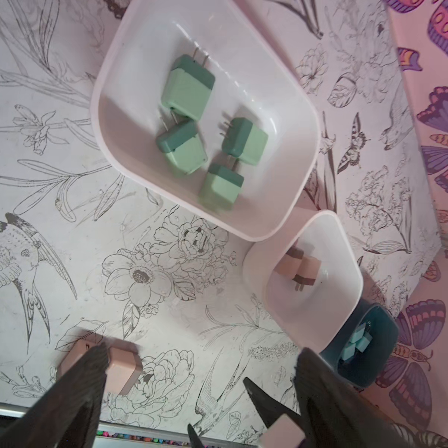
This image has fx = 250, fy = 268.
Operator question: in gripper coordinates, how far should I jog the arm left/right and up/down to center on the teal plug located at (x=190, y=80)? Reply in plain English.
You'd move 1.2 centimetres to the left and 9.1 centimetres up.
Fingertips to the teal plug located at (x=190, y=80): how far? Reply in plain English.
I'd put it at 23.8 centimetres.
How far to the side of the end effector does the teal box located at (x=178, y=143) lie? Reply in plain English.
Just about 2.5 centimetres to the left.
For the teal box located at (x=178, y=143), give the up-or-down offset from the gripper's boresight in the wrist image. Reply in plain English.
Approximately 3.6 centimetres up.
